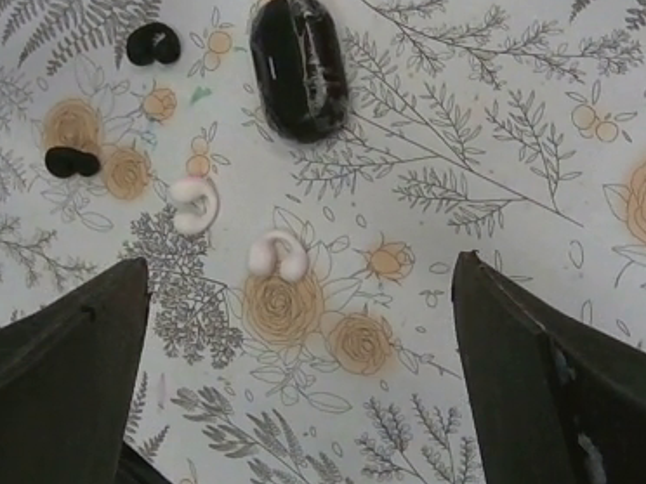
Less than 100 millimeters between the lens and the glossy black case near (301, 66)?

No

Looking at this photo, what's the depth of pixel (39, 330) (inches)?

4.0 inches

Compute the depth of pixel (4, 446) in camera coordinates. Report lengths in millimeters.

82 millimeters

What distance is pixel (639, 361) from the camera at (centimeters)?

9.2 centimeters

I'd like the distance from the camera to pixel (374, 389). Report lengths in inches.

12.0 inches

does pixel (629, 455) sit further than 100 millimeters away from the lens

No

